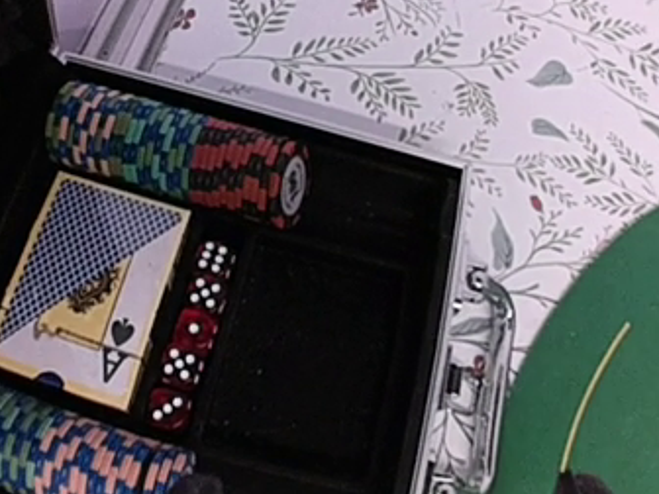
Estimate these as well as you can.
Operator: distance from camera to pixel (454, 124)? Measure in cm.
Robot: 34.9cm
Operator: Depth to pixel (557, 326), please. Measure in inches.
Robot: 12.4in
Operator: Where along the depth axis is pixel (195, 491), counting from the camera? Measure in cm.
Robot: 9.0cm
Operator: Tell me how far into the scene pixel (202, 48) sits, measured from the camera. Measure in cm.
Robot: 34.4cm
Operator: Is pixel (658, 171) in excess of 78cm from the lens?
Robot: no
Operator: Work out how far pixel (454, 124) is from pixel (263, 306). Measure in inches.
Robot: 5.6in
